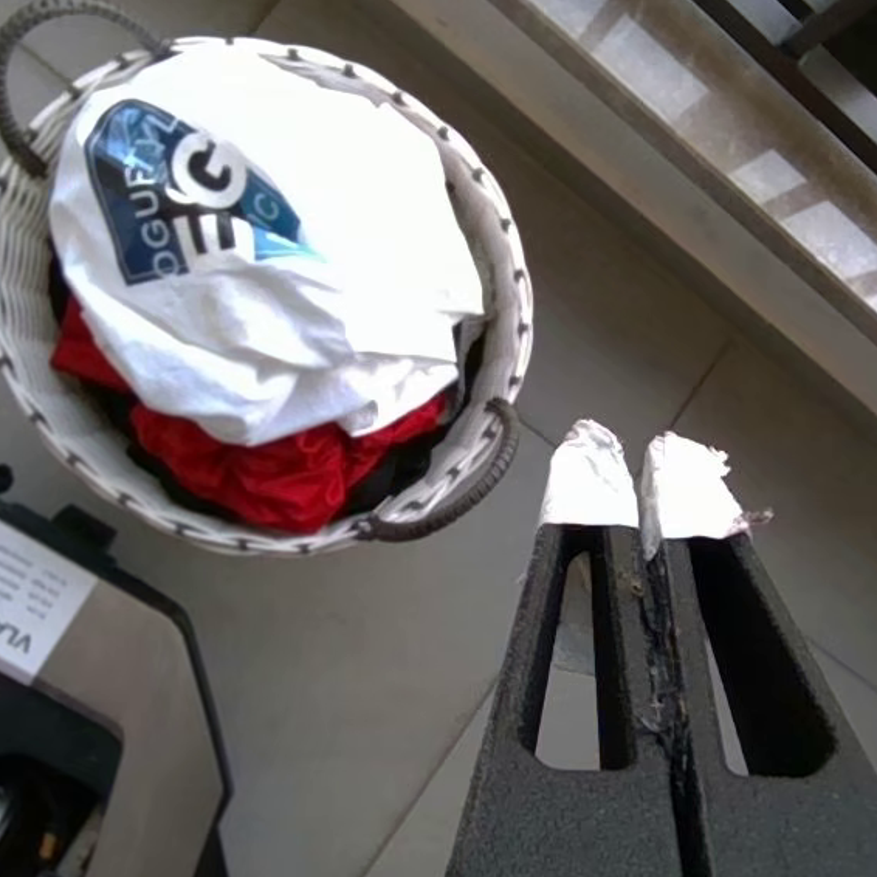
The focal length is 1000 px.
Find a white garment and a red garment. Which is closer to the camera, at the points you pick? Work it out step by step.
White garment: pixel (271, 326), depth ≈ 69.6 cm
Red garment: pixel (278, 481), depth ≈ 77.2 cm
Comparison: 69.6 < 77.2
Closer to the camera: white garment
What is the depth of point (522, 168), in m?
1.262
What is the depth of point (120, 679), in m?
0.879
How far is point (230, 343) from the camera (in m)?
0.696
